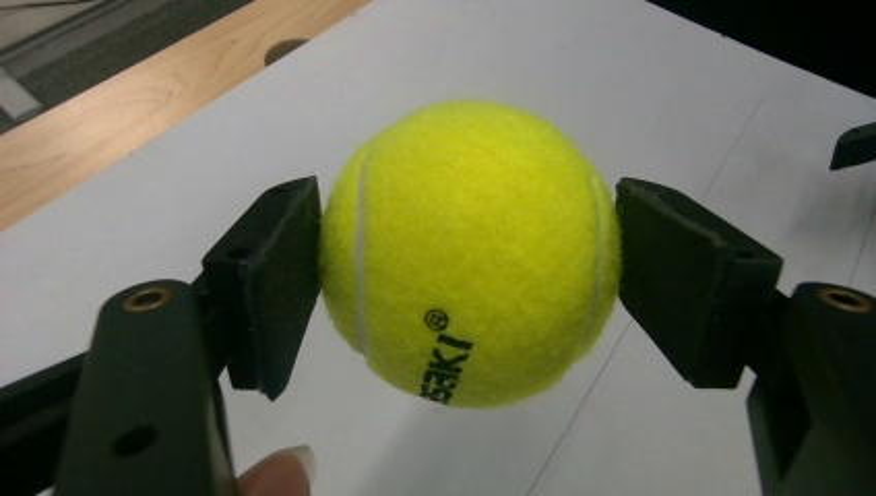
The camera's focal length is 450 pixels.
### For my lab report, what is the width of the yellow tennis ball? Report lengths in m. Round it. Answer in a sentence.
That'd be about 0.07 m.

